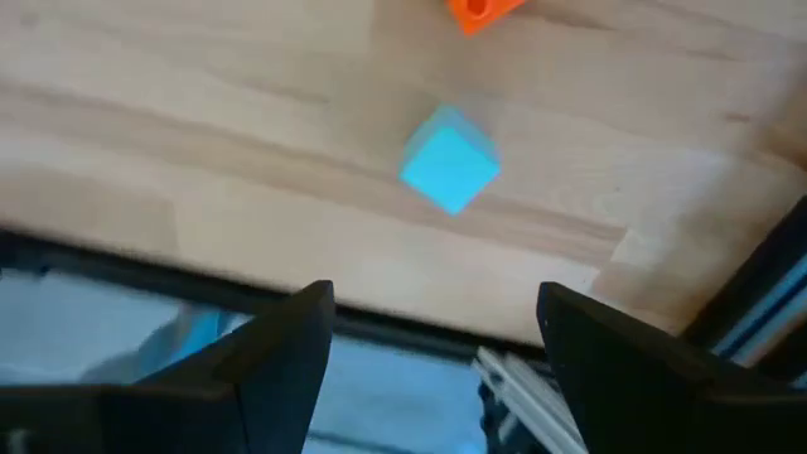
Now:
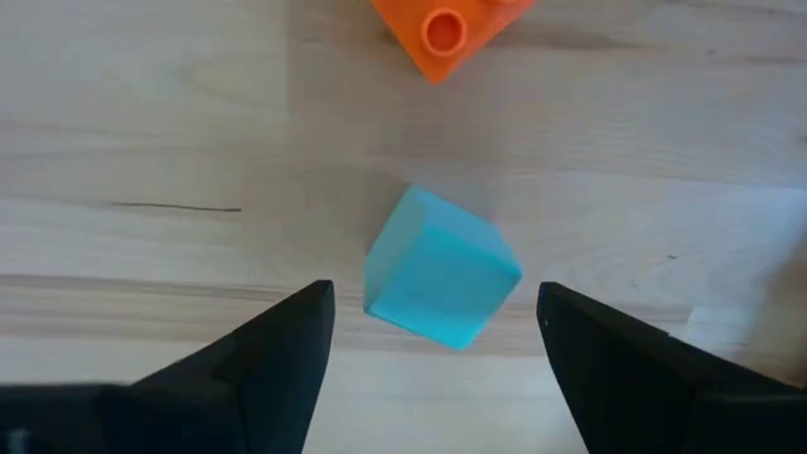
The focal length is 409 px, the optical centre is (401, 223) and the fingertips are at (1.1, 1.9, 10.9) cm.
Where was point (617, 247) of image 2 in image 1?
[578, 174]
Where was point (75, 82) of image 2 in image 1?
out of view
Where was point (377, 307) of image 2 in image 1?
[404, 174]
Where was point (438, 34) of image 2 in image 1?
[474, 4]
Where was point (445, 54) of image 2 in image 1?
[477, 18]
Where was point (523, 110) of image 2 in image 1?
[525, 64]
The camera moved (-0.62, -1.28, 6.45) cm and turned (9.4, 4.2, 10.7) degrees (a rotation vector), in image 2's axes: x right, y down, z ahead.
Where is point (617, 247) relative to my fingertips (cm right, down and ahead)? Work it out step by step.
In image 1: (578, 174)
Lens distortion: small
With the camera's turn undone = (578, 174) rotated by (-9.4, -4.2, -10.7) degrees = (536, 213)
Shift in x = 536 - 617 = -81 px
Pixels from centre = 536 - 401 = 135 px
Depth = (focal length × move right - pixels from centre × move ahead) / shift = (409 × (-0.62) - 135 × 6.45) / (-81) = (-253.58 - 870.75) / (-81) = -1124.33 / (-81) = 13.9 cm
Right of the camera = (x - centre x) × depth / focal length = (617 - 401) × 13.9 / 409 = 7.3 cm
Down from the camera = (y - centre y) × depth / focal length = (247 - 223) × 13.9 / 409 = 0.8 cm
Offset = (right, down, depth) - fingertips = (7.3, 0.8, 13.9) - (1.1, 1.9, 10.9) = (6.2, -1.1, 3.0) cm
Would closing now pinch that exact spot? no
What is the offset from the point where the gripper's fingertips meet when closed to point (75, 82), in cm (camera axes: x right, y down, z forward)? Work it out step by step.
In image 1: out of view, so can't triangulate
Depth by eye ≈ 10.8 cm
Right of the camera = (x - centre x) × depth / focal length = (75 - 401) × 10.8 / 409 = -8.6 cm
Down from the camera = (y - centre y) × depth / focal length = (82 - 223) × 10.8 / 409 = -3.7 cm
Offset = (right, down, depth) - fingertips = (-8.6, -3.7, 10.8) - (1.1, 1.9, 10.9) = (-9.7, -5.6, -0.1) cm
Would closing now pinch that exact spot? no
